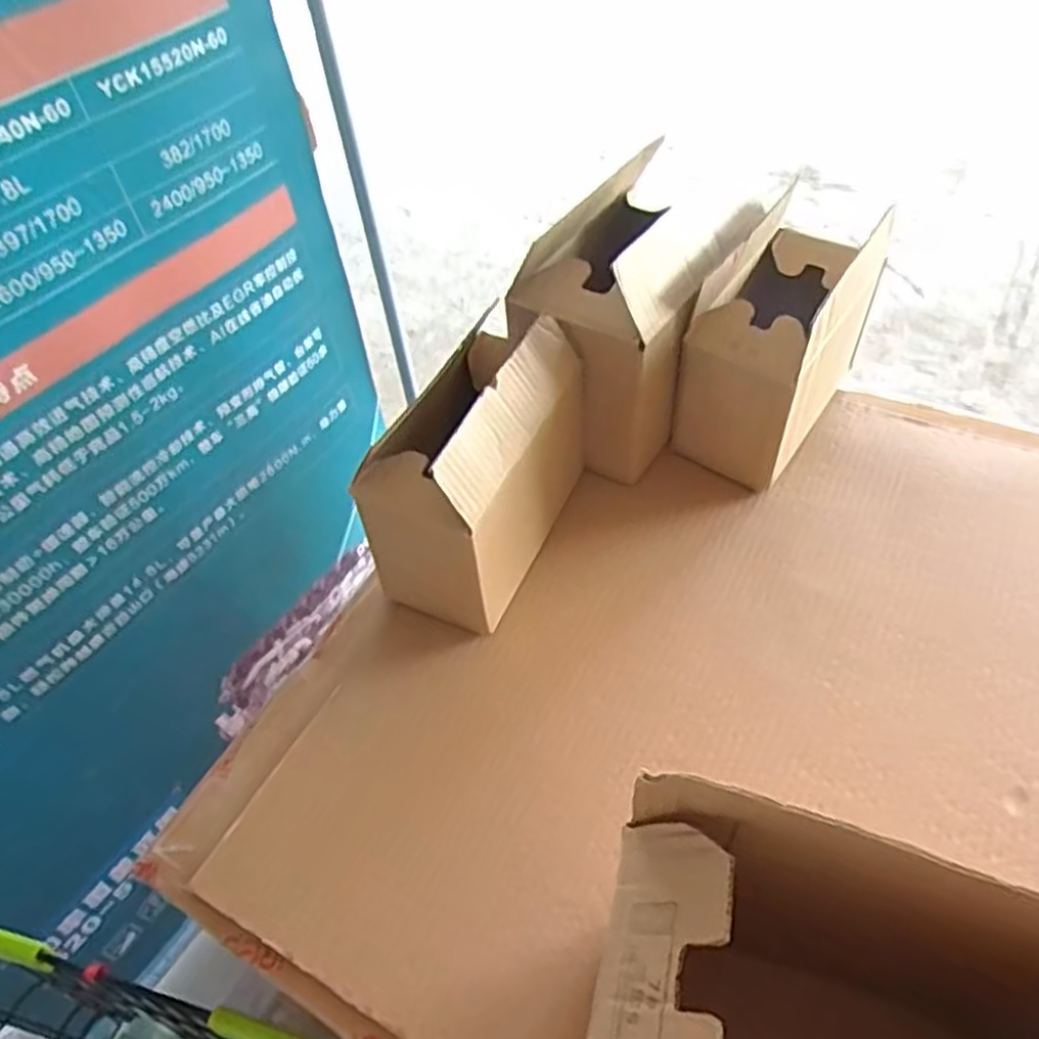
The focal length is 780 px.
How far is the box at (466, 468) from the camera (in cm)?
62.5
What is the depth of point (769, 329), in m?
0.644
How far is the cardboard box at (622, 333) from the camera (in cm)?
70.1
